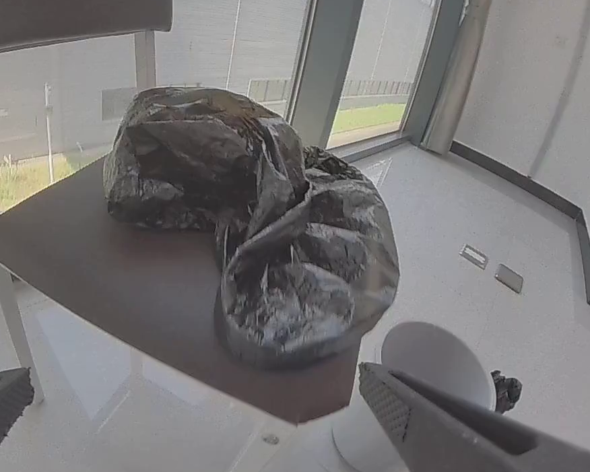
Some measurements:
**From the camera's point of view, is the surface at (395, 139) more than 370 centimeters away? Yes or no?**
No

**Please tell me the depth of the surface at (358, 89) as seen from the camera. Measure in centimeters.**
172.7 centimeters

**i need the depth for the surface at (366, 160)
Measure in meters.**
1.978 meters

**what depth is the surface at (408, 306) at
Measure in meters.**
1.066 meters

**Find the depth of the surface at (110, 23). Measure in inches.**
13.7 inches

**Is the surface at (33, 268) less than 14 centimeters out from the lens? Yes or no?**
No

